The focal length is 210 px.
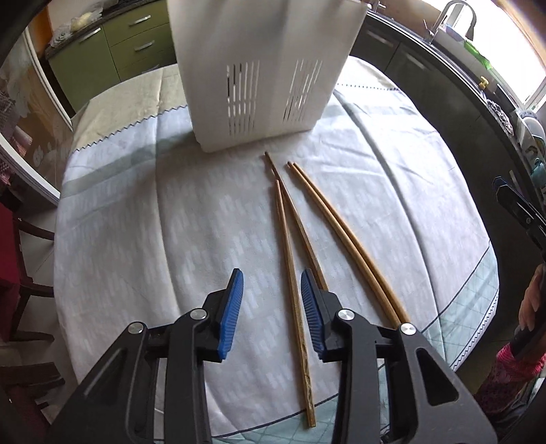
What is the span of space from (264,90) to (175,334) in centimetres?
16.8

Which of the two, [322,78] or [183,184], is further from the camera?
[183,184]

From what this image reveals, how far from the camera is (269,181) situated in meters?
0.189

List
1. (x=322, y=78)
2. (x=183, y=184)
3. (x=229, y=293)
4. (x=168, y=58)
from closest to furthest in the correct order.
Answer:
(x=229, y=293)
(x=322, y=78)
(x=183, y=184)
(x=168, y=58)

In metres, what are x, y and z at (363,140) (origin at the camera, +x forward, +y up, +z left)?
(0.226, 0.103, -0.114)

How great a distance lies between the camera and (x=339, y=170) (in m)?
0.203

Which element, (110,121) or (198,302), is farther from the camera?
(110,121)

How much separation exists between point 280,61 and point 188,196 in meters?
0.134

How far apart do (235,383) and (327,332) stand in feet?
0.366

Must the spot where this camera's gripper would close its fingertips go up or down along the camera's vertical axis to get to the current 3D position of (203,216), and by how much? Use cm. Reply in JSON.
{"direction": "up", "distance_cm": 4.1}

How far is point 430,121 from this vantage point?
1.911ft

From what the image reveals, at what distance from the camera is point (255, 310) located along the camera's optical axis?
151mm

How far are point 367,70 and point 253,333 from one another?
48.0cm

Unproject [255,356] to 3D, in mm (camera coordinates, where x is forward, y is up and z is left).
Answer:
(138, -101, 12)

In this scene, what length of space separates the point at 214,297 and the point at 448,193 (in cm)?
32.4

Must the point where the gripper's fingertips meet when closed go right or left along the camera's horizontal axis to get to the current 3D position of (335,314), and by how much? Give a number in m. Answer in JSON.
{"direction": "right", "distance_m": 0.027}

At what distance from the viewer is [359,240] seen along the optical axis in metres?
0.180

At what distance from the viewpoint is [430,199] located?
211 mm

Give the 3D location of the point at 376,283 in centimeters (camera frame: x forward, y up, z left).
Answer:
(16.3, -5.2, -9.2)

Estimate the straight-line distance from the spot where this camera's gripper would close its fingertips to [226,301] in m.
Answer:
0.047

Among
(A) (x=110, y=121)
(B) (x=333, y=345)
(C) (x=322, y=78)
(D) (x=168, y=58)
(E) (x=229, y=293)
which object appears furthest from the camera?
(D) (x=168, y=58)

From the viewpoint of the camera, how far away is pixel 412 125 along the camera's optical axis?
261 millimetres

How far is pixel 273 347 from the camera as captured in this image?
142mm

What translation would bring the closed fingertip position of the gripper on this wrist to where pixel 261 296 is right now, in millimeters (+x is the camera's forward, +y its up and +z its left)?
(24, -21, 7)

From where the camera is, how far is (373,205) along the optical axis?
0.195m

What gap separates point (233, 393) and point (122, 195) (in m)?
0.204

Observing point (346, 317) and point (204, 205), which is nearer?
point (346, 317)
